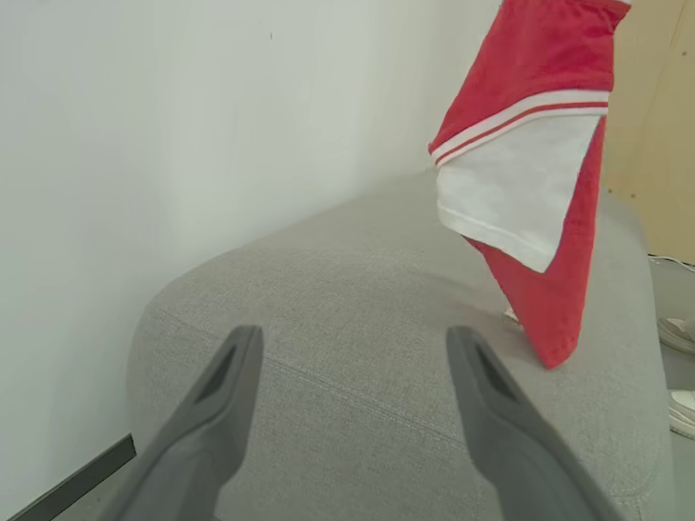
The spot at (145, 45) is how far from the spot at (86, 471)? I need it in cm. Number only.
55.8

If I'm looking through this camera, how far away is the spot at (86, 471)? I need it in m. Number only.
0.633

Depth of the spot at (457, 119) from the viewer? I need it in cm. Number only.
37.2

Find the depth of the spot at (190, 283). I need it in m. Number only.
0.523

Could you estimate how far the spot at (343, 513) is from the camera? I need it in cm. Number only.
39.4

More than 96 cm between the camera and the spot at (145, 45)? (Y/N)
N

